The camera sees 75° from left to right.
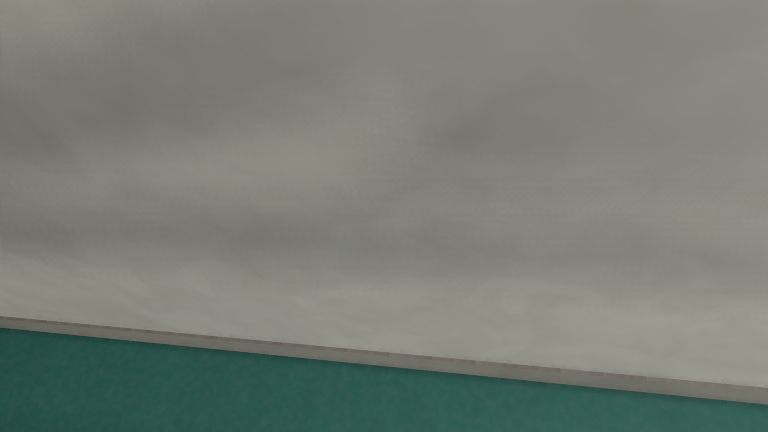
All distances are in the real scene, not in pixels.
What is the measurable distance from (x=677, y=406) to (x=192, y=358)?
266.3 cm

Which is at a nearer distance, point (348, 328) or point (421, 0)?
point (421, 0)

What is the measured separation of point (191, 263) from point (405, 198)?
1.11 m

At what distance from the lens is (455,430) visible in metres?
2.55

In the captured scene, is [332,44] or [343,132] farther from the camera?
[343,132]

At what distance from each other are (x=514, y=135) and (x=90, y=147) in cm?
123.6

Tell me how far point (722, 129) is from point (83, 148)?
1.70 meters

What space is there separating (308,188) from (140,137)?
49.4 cm

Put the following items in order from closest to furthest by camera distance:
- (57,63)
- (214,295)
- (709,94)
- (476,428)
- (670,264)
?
(709,94) < (57,63) < (670,264) < (214,295) < (476,428)

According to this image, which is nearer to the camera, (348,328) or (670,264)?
(670,264)

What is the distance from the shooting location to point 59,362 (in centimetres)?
322.7

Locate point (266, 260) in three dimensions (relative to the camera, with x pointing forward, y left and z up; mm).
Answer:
(1969, 461, -174)

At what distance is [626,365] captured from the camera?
89.95 inches

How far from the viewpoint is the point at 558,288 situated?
70.15 inches

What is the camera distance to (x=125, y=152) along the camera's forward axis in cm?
150.5

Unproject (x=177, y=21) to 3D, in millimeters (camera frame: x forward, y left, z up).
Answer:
(1068, 439, 414)

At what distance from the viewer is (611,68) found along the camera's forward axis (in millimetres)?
995

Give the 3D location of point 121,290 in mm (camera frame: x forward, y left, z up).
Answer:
(2520, 1317, -374)

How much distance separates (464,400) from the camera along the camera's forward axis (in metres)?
2.62

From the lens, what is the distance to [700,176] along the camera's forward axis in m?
1.21

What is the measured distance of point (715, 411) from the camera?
2.38 m

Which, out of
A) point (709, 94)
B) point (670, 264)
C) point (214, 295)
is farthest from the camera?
point (214, 295)

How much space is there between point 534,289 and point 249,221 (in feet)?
3.42
